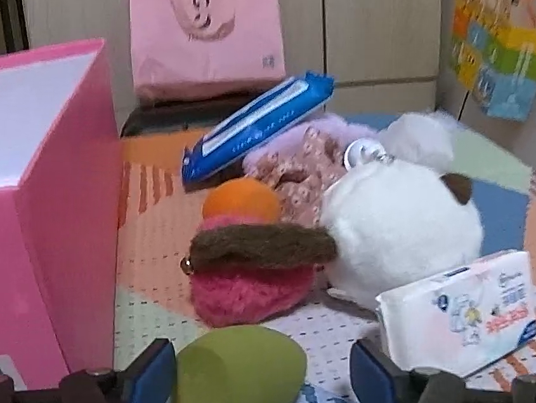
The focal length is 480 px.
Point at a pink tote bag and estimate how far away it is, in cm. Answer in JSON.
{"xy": [205, 30], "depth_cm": 91.6}
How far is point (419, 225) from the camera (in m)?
0.198
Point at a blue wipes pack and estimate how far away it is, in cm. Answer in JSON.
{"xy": [259, 125], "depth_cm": 33.4}
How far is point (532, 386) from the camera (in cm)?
8.8
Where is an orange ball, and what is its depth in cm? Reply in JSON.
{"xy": [241, 201], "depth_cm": 26.4}
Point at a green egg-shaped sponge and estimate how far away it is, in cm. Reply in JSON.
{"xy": [237, 383], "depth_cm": 15.2}
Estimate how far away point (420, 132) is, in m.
0.287
